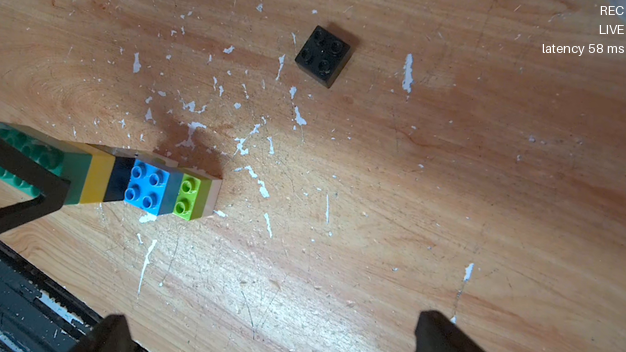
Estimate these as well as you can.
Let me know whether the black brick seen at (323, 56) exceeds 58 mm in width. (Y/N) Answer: N
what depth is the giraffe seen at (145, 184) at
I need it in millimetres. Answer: 233
